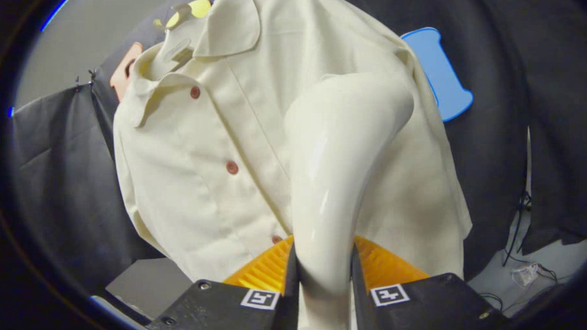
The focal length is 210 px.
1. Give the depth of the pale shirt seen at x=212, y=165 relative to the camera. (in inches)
8.5 in
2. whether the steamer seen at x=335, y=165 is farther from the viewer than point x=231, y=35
No
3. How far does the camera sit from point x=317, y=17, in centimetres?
17.1 cm
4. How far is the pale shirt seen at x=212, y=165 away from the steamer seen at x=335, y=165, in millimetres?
154 mm
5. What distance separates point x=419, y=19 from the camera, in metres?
0.368 m
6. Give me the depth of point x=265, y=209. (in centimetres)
20.9 cm
